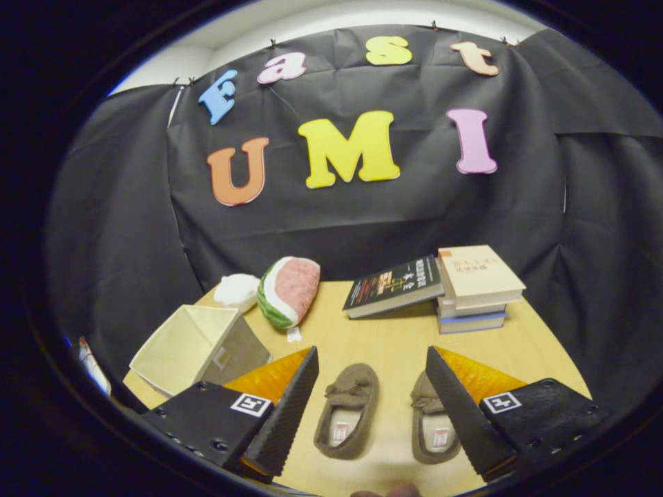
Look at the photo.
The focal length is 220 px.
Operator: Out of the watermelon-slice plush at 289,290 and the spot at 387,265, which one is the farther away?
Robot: The spot at 387,265.
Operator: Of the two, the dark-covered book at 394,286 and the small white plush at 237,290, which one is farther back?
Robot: The small white plush.
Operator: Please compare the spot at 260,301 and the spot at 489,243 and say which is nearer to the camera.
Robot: The spot at 260,301.
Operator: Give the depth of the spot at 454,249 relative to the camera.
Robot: Around 0.568 m.
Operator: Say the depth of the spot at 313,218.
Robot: Around 0.854 m.
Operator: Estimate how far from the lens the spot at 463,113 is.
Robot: Around 0.570 m.
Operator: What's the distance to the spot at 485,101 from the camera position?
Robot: Around 0.514 m.
